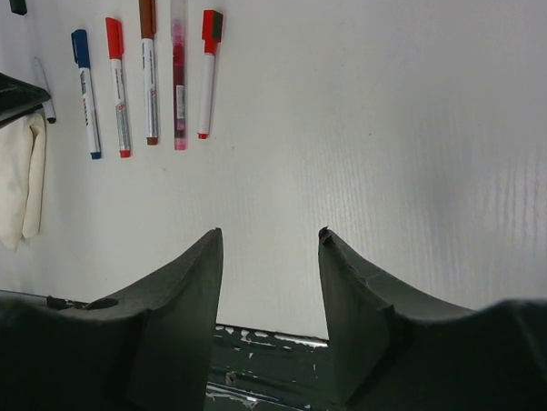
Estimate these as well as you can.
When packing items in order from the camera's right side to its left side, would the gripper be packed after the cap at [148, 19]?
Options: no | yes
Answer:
no
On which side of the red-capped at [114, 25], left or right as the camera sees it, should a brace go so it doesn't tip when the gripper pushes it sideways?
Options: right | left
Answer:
left
